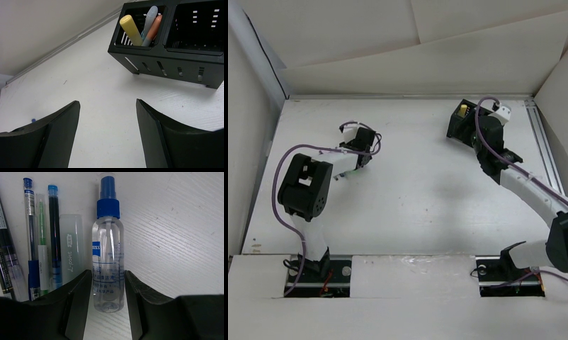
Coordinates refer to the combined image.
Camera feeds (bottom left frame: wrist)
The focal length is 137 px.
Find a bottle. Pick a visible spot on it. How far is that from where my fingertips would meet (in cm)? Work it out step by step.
Where the fingertips would meet: at (107, 273), depth ~ 14.9 cm
Bottle: at (107, 242), depth ~ 12.6 cm
Forward = object depth - fingertip depth = 12.6 - 14.9 = -2.3 cm
Right of the fingertips ~ 0.1 cm
Down from the fingertips ~ -3.1 cm
Total distance = sqrt(forward**2 + right**2 + down**2) = sqrt((-2.3)**2 + 0.1**2 + (-3.1)**2) = 3.9 cm
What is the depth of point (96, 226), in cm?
12.8
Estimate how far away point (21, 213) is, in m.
0.146
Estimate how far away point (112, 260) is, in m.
0.127
